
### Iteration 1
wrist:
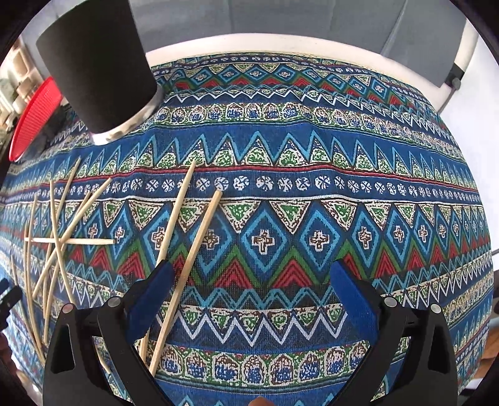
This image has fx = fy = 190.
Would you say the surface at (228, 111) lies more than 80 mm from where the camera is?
Yes.

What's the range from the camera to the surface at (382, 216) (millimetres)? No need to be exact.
124 mm.


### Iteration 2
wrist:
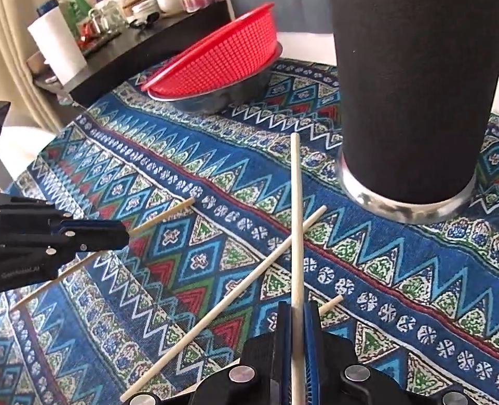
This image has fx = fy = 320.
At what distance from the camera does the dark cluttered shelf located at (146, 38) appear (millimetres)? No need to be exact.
492 mm.

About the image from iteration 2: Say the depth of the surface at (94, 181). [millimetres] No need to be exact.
343 mm.

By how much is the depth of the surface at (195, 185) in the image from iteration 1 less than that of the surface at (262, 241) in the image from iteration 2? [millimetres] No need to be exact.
84 mm.

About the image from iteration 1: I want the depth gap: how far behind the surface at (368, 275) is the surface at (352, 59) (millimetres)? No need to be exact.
133 mm.

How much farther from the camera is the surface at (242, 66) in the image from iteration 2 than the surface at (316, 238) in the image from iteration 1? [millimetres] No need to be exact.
183 mm.

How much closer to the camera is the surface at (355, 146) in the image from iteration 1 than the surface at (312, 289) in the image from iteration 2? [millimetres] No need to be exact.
39 mm.

